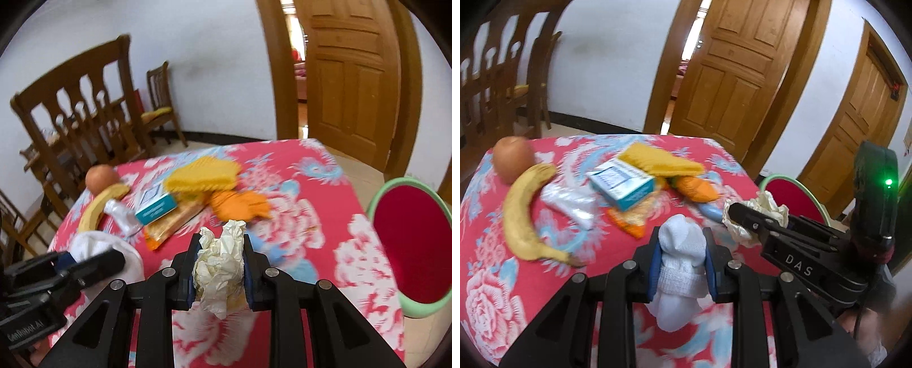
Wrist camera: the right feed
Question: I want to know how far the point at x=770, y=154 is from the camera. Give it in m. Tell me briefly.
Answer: 1.201 m.

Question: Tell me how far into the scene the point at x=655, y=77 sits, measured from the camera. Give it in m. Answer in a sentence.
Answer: The camera is 0.995 m from the point at x=655, y=77.

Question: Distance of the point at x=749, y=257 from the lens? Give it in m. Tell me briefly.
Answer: 0.205 m.

